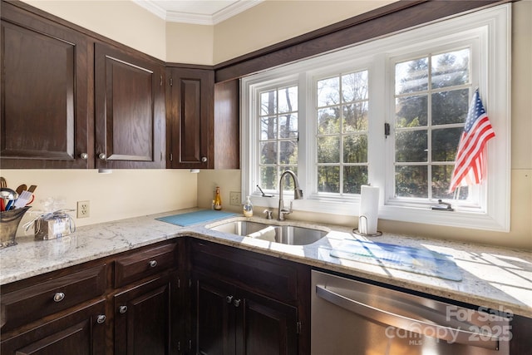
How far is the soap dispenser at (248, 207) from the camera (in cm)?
196.8
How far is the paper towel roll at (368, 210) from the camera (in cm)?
141.5
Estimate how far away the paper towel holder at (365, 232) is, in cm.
142.3
